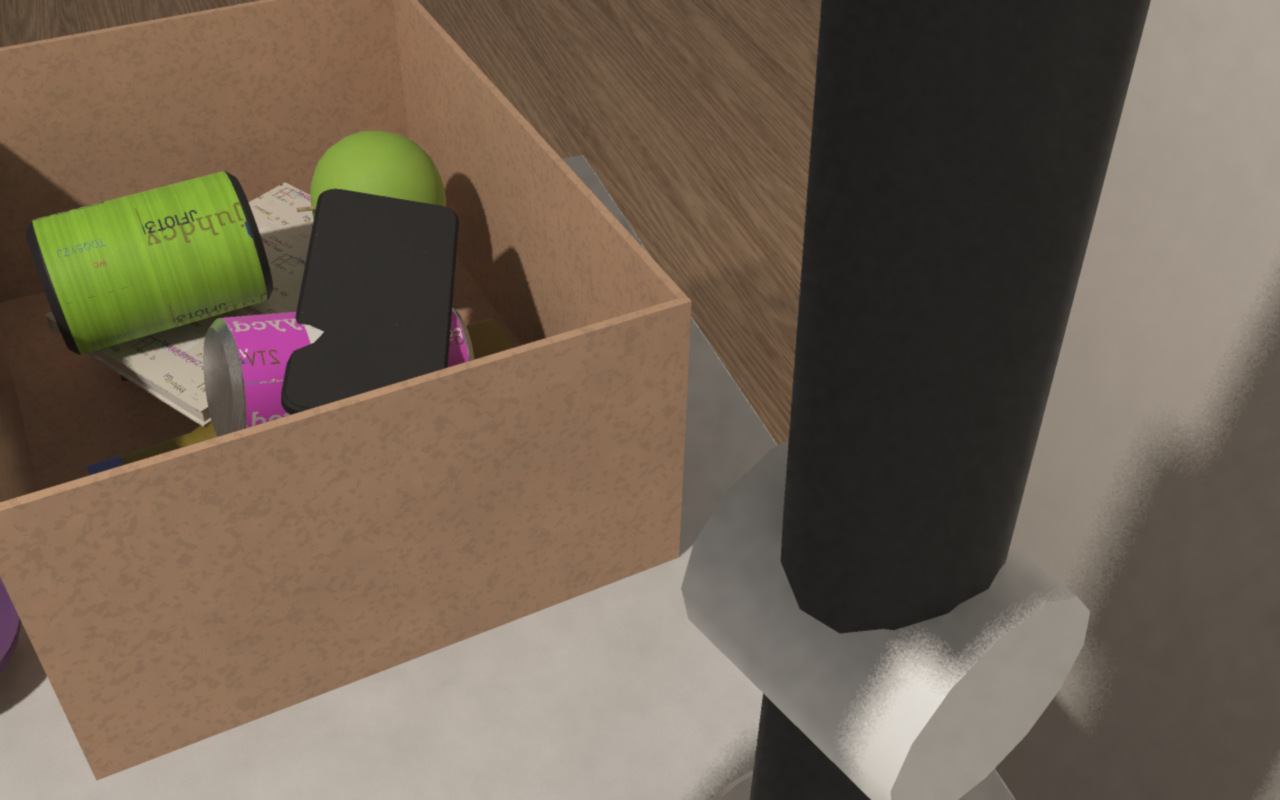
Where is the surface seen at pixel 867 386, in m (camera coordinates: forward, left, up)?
(0.303, -0.054, 0.003)

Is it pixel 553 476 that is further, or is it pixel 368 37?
pixel 368 37

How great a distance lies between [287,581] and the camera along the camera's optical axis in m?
0.56

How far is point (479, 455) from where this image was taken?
569 millimetres

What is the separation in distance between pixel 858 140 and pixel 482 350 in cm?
47.4

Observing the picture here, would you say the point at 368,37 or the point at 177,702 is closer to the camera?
the point at 177,702

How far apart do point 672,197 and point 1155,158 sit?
1.40 meters

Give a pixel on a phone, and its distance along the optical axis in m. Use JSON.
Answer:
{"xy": [372, 297], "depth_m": 0.641}

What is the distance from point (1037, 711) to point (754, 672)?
9.2 centimetres

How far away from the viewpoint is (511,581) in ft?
2.07

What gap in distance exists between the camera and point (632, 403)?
0.59m

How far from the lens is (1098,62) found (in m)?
0.25

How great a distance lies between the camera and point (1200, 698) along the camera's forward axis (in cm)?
83.4

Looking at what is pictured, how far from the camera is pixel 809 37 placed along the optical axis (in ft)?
8.49

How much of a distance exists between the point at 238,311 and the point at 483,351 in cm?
14.6

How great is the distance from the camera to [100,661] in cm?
53.7

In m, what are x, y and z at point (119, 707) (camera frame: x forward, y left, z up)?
(0.558, 0.227, -0.134)

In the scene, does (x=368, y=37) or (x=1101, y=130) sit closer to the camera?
(x=1101, y=130)
